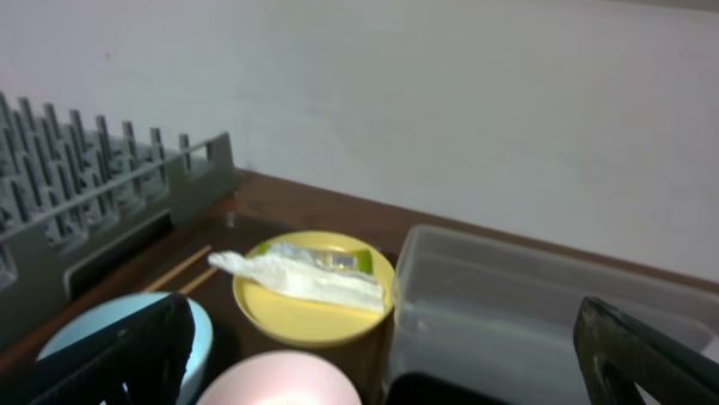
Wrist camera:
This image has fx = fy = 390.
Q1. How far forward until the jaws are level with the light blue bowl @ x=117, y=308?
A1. Around 19.0 centimetres

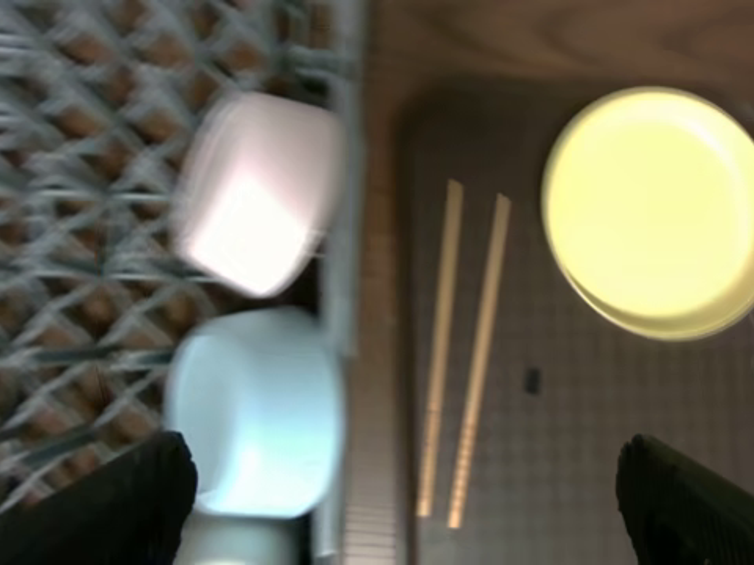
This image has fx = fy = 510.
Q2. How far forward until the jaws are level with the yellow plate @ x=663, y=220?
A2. Around 29.8 centimetres

